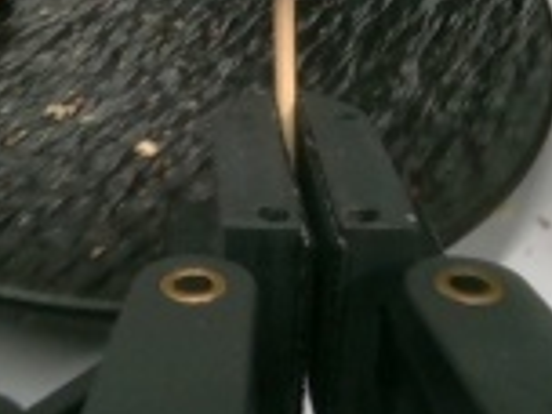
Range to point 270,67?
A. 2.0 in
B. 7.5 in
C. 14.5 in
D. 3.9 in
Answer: B.
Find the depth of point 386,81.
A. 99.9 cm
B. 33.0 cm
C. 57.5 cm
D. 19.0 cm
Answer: D.
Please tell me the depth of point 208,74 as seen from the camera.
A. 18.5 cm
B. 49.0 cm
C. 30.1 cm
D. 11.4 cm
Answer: A.
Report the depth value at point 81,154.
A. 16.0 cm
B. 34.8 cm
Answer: A.
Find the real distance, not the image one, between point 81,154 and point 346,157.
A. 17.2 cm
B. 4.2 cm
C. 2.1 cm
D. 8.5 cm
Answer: D.
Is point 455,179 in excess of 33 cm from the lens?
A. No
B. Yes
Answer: A.
